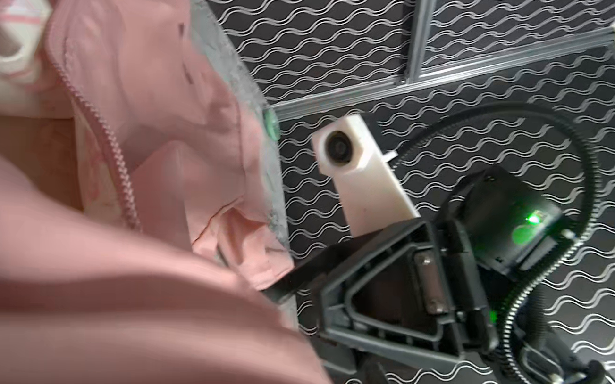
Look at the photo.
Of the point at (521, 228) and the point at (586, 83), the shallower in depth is the point at (521, 228).
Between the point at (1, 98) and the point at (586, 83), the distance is 107.7 cm.
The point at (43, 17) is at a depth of 17.3 cm.
